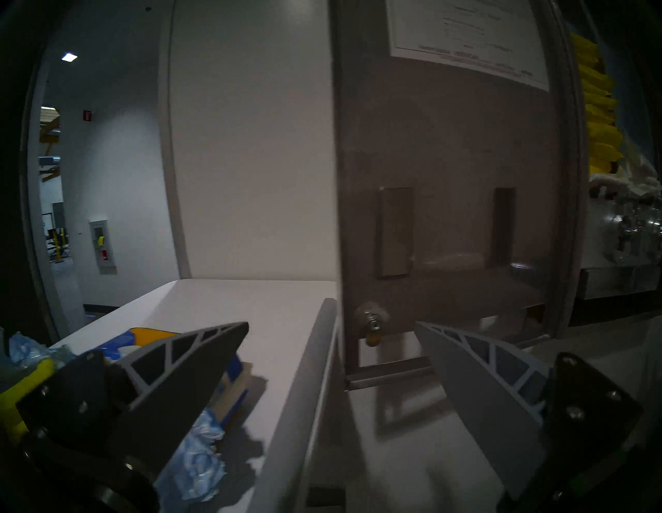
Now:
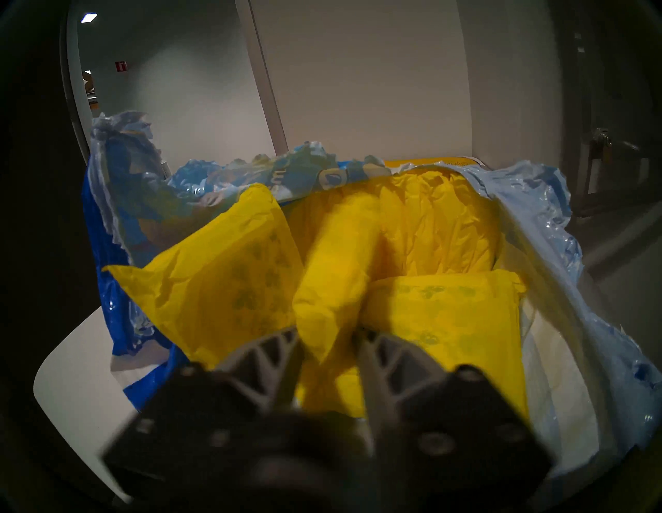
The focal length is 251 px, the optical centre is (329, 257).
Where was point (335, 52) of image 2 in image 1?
[232, 180]
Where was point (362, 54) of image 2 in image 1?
[254, 185]
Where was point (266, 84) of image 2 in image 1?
[173, 195]
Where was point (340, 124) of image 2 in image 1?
[232, 241]
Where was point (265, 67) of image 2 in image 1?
[174, 180]
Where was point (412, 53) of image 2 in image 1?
[295, 190]
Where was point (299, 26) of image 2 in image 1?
[205, 151]
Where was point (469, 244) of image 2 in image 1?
hidden
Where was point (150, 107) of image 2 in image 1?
[104, 163]
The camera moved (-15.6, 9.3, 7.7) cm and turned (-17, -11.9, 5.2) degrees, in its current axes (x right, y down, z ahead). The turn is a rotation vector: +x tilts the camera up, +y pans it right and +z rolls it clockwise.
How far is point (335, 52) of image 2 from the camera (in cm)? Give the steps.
Same point in image 1: (232, 180)
Lens distortion: too large to triangulate
Estimated depth ~ 49.4 cm
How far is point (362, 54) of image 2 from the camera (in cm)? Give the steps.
Same point in image 1: (254, 185)
Lens distortion: too large to triangulate
Estimated depth ~ 48.5 cm
